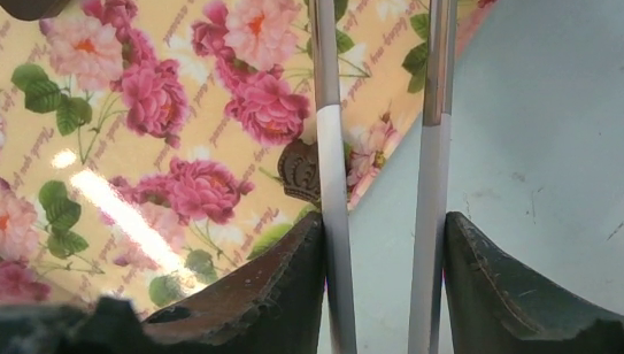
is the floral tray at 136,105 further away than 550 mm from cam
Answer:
No
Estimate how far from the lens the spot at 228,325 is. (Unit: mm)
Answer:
73 mm
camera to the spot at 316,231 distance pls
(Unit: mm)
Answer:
130 mm
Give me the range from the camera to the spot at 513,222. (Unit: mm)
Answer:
211 mm
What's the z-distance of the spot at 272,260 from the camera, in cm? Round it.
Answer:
11 cm
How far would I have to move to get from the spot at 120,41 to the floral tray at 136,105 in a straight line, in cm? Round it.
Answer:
3 cm
